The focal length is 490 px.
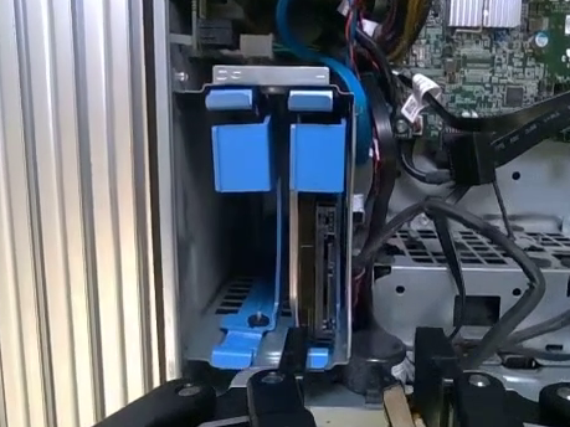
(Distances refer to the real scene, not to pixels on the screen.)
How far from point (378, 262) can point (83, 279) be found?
0.23 m

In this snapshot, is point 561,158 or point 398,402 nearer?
point 398,402

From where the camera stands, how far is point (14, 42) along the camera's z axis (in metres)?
0.35

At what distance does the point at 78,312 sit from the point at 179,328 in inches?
8.47

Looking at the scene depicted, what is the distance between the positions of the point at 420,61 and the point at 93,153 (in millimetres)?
234

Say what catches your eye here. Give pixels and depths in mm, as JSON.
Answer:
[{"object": "disk", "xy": [325, 268], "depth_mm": 202}]

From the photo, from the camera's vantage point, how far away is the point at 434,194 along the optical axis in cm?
32.7

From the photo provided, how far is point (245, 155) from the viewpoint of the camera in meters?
0.19

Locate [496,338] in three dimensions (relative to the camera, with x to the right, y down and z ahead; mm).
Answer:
(104, 61, 235)

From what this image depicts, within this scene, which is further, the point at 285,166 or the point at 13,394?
the point at 13,394

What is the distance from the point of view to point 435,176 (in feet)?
1.01

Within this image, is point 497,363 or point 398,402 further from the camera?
point 497,363

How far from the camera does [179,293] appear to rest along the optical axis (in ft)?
0.69

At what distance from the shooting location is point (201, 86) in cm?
20.6

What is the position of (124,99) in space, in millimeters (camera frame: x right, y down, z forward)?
(-111, -80, 349)

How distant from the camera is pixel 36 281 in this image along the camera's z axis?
15.02 inches

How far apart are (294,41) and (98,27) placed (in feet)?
0.56

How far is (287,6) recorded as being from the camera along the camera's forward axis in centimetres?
23.9
